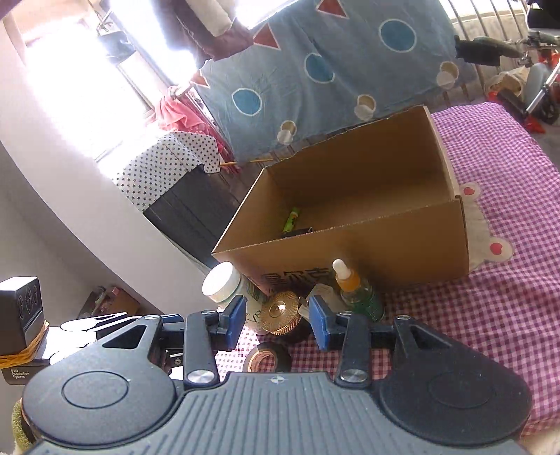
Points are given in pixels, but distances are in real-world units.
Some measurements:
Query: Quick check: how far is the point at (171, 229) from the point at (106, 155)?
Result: That's roughly 88.0 cm.
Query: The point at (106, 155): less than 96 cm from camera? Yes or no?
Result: No.
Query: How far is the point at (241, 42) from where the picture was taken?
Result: 104.6 cm.
